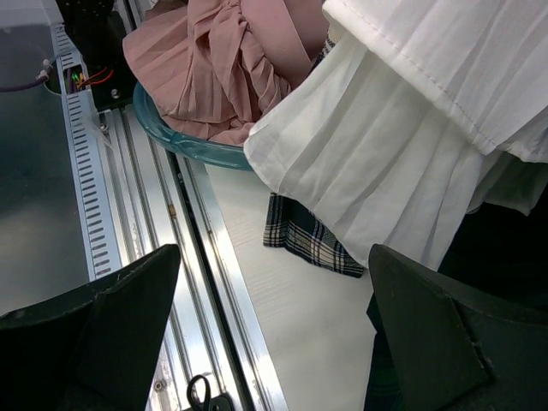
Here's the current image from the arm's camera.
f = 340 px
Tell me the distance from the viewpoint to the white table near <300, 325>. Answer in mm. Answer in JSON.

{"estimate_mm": 362}

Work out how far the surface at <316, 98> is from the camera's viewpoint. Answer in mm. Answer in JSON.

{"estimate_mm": 163}

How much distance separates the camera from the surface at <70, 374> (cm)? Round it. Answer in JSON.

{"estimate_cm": 7}

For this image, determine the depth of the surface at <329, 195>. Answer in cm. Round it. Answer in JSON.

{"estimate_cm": 19}

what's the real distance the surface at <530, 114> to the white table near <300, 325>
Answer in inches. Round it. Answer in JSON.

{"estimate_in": 11}

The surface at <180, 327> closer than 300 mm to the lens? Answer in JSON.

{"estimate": false}

